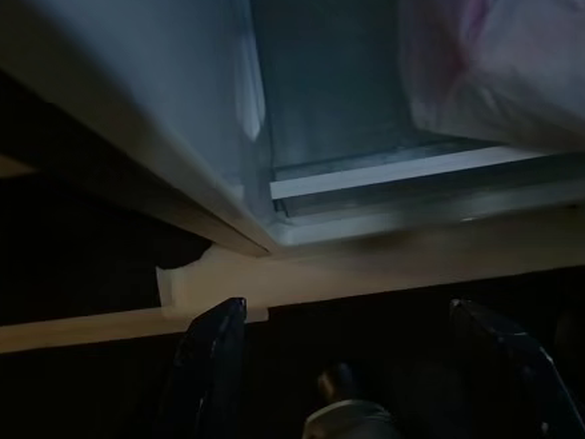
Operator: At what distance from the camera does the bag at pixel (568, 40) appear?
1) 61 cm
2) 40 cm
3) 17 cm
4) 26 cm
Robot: 4
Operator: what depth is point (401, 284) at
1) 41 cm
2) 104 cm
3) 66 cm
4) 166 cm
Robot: 3
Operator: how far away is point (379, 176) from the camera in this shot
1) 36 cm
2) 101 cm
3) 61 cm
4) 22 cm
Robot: 1
